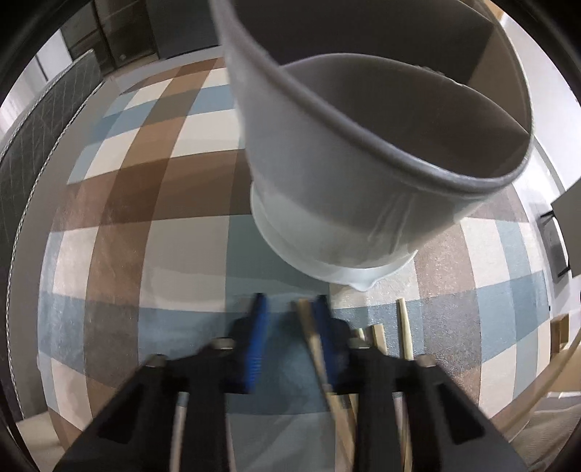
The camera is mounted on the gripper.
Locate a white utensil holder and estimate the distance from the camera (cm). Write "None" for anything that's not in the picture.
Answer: 327,203, 5.6 cm
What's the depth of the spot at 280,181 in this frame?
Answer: About 6.0 cm.
